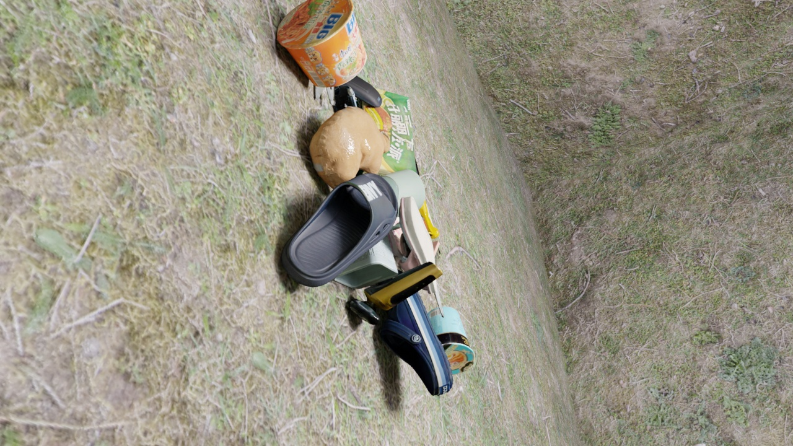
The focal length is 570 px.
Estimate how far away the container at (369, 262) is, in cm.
98.6
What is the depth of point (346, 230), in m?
0.840
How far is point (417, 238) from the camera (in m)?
1.042
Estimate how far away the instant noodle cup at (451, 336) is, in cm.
123.0
